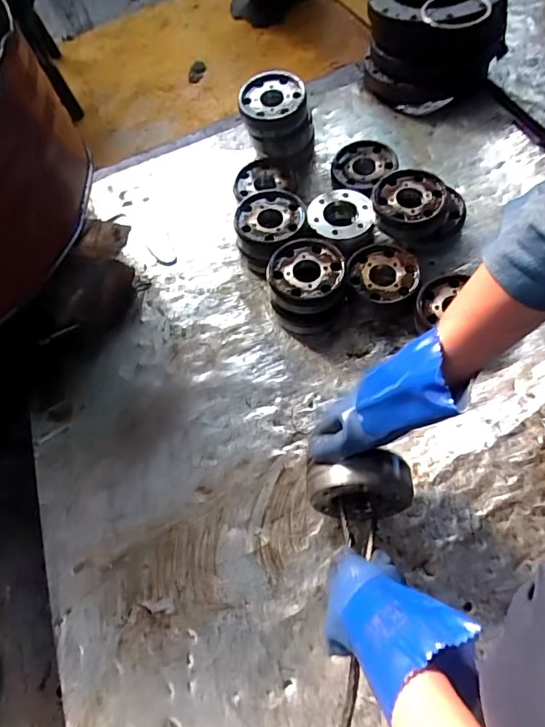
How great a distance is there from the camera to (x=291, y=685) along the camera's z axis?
54.4cm

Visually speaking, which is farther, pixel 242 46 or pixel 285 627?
pixel 242 46

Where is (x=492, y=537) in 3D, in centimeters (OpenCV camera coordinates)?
(27.5, 21.8, 59.4)

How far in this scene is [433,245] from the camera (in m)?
0.791

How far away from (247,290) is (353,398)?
13.72 inches

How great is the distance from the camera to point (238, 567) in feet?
1.981

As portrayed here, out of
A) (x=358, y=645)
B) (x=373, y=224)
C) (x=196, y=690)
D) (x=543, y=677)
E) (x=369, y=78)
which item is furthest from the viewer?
(x=369, y=78)

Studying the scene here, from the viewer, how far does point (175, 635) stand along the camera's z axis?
0.573 metres

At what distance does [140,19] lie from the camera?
96.7cm

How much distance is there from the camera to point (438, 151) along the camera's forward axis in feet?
2.804

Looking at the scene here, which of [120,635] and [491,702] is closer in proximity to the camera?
[491,702]

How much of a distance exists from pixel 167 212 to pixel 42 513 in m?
0.539

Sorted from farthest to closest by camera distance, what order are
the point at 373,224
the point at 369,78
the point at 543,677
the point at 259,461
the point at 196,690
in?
the point at 369,78 → the point at 373,224 → the point at 259,461 → the point at 196,690 → the point at 543,677

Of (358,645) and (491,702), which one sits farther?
(358,645)

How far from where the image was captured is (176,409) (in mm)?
713

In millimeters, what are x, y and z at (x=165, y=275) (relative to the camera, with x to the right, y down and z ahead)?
(-184, -150, 814)

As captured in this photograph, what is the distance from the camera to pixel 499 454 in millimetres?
632

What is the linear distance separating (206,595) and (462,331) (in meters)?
0.437

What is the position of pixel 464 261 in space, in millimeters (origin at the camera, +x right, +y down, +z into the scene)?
(314, -166, 779)

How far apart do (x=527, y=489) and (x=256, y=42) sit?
921 millimetres

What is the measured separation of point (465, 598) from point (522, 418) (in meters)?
0.247

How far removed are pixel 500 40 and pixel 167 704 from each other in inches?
43.64

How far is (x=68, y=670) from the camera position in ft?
1.848
